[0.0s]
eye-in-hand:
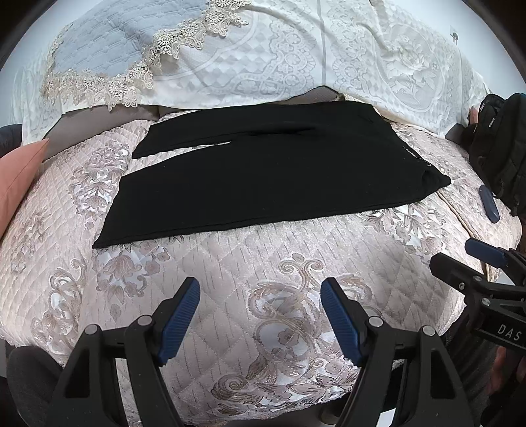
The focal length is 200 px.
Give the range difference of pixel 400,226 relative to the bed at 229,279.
41 mm
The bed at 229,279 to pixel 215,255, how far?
29 mm
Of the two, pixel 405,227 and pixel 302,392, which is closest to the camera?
Pixel 302,392
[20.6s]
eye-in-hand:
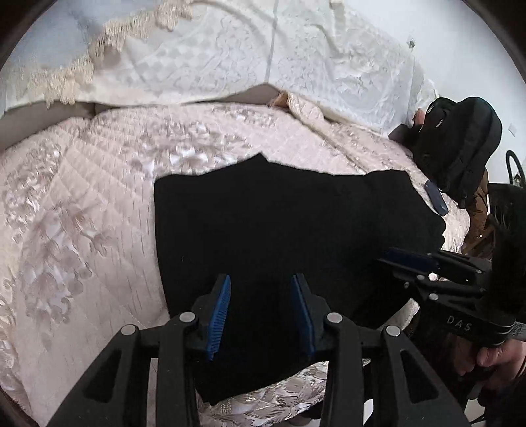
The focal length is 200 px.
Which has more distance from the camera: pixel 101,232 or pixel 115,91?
Pixel 115,91
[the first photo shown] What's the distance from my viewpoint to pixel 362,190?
241 mm
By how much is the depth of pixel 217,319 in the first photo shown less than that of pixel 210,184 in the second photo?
56 mm
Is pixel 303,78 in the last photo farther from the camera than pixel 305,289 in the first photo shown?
Yes
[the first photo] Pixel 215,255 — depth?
186 mm
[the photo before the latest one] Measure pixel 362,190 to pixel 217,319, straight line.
230 mm
